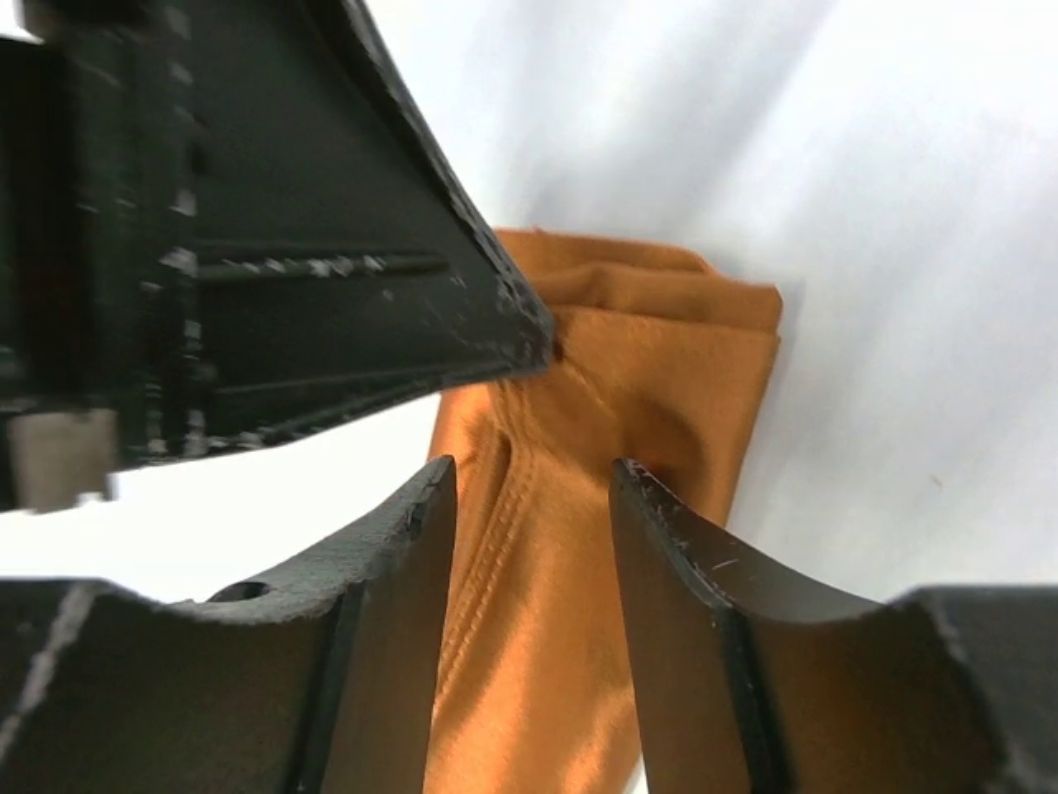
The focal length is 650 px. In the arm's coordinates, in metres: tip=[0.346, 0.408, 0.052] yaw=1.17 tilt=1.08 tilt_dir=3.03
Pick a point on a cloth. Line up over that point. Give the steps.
Cloth: at (546, 664)
Where the gripper would land: (542, 461)
Offset right in the picture ≈ -0.003 m
Offset up in the picture ≈ -0.051 m
Picture right, in the arm's axes = (cos(yaw), sin(yaw)) = (cos(1.17), sin(1.17)) = (0.390, 0.921)
Picture up, in the arm's axes = (-sin(yaw), cos(yaw)) = (-0.921, 0.390)
Move = offset right × picture right + offset up × picture up = -0.003 × (0.390, 0.921) + (-0.051) × (-0.921, 0.390) = (0.046, -0.023) m
Goal = tip + move = (0.346, 0.408) + (0.046, -0.023) = (0.392, 0.385) m
Length of the move = √(0.046² + (-0.023)²) = 0.051 m
Lined up before moving (within 0.02 m)? 0.051 ≥ 0.02, so no
